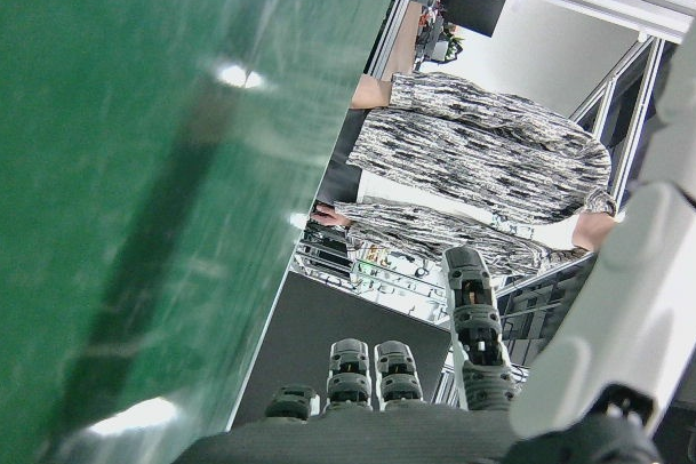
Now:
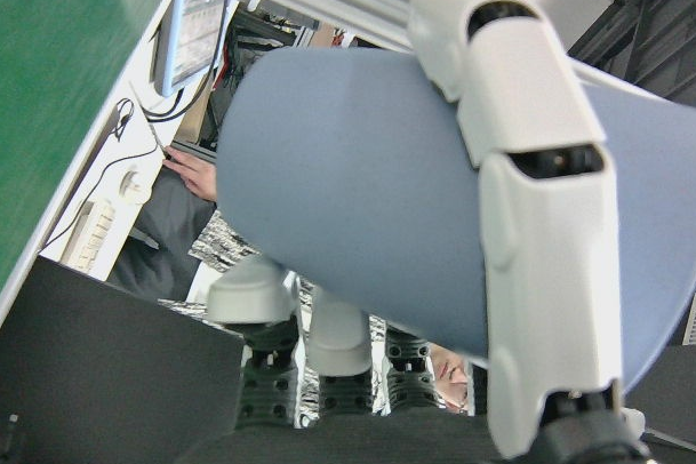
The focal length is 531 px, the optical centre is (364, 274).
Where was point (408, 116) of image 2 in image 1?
out of view
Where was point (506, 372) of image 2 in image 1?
on the gripper
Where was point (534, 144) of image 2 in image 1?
moved
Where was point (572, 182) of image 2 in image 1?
moved
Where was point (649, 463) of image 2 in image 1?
on the gripper
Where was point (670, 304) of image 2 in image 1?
out of view
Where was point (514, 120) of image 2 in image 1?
moved
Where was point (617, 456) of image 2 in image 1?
on the gripper
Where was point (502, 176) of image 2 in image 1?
moved
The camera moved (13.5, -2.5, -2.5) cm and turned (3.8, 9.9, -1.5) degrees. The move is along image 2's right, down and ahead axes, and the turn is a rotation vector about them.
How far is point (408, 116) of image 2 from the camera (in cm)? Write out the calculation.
In image 1: out of view, so can't triangulate
Depth ≈ 10.8 cm
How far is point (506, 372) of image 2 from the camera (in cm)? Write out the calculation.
In image 1: it moves with the camera, so can't triangulate
Depth ≈ 7.8 cm
